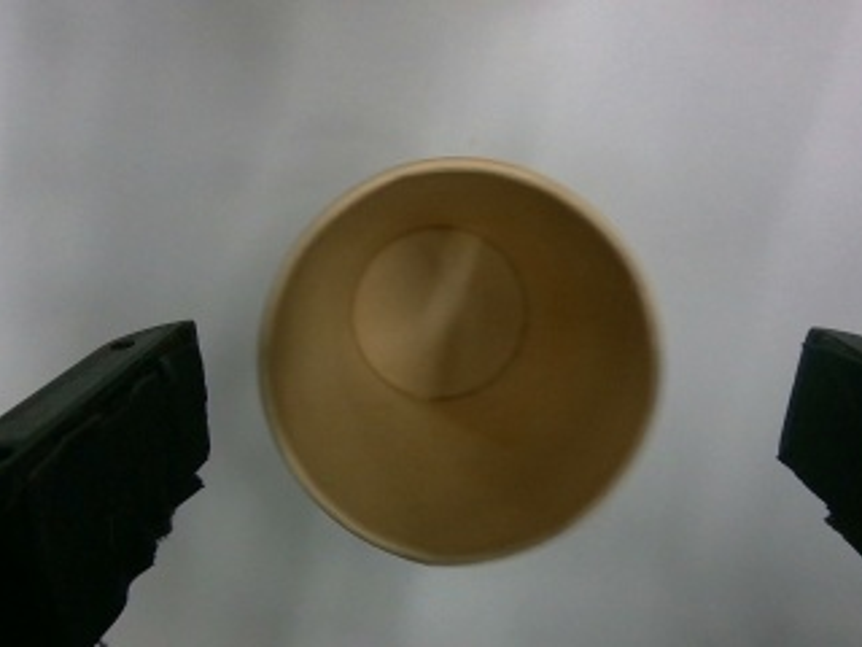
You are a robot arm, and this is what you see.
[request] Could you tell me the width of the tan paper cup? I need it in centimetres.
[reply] 7.1cm
